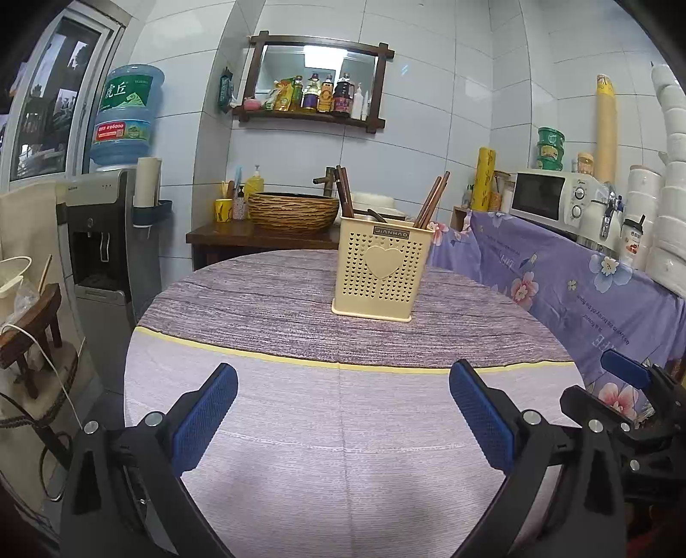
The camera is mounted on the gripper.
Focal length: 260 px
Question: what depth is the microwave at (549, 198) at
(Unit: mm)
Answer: Somewhere near 788mm.

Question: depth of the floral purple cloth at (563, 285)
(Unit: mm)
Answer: About 628mm.

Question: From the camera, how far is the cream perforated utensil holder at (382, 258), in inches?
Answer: Close to 15.0in.

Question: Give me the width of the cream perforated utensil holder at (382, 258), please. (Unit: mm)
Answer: Maybe 130mm.

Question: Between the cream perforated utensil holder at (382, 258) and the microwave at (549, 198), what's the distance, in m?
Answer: It's about 0.943m.

